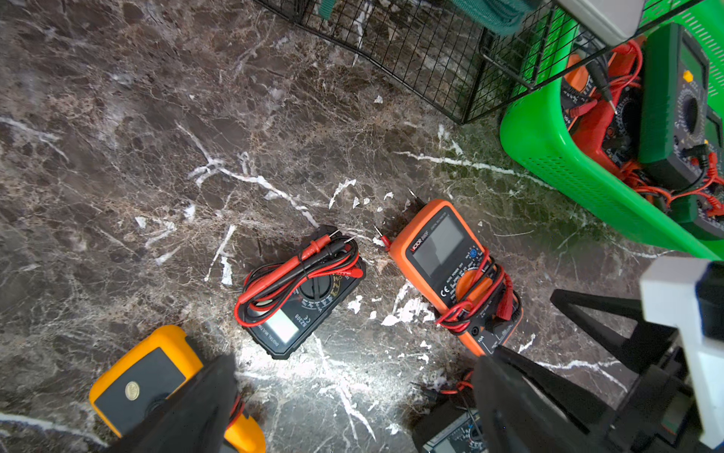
the depth at the point at <405, 296>?
Answer: about 29.5 cm
Checking: how far is the point at <475, 182> from my camera right now?
Answer: about 32.1 cm
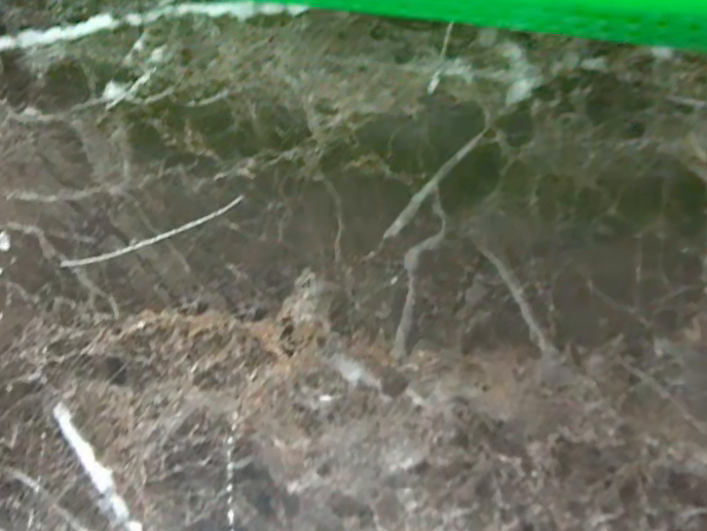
the depth at the point at <388, 110>?
Answer: about 22.6 cm
Checking: how far is the point at <696, 129> from my camera right now?
Answer: about 21.6 cm
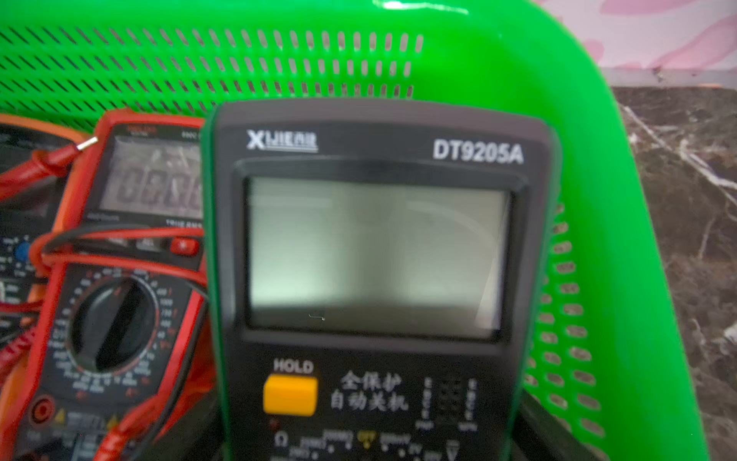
the depth at the point at <157, 256>?
Answer: about 11.9 cm
Checking: how far is the point at <604, 423> from my camera right now?
Answer: about 8.7 cm
